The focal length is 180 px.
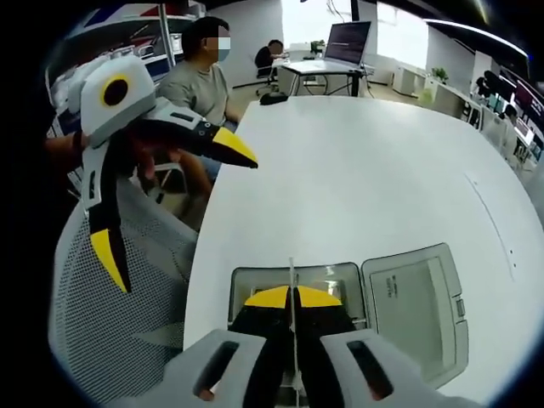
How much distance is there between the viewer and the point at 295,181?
0.287 metres

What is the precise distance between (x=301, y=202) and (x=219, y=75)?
932 millimetres

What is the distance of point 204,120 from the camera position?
0.467ft

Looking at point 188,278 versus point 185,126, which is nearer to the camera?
point 185,126

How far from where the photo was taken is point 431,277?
13.2cm

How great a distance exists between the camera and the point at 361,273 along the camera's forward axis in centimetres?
14.9

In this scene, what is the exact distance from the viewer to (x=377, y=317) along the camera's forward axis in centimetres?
12.3

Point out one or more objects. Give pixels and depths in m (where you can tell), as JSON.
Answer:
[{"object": "person", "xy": [200, 85], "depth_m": 0.583}, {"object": "thin clear divider", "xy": [291, 274]}, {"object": "grey mesh chair", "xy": [110, 323]}]

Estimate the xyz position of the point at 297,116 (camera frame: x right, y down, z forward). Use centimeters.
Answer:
(3.3, -25.0, 45.2)

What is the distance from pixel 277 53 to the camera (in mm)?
2411

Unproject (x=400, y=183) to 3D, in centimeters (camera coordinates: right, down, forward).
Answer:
(20.2, -4.2, 26.9)

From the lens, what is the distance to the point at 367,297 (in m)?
0.133

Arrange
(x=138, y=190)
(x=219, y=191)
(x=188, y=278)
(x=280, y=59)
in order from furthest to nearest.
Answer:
1. (x=280, y=59)
2. (x=219, y=191)
3. (x=188, y=278)
4. (x=138, y=190)

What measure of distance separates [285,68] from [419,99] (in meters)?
3.778

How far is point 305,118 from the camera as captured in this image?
441 mm

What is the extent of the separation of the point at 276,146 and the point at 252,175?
0.095 meters

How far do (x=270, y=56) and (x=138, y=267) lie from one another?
3716 mm

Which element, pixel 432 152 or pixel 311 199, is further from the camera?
pixel 432 152
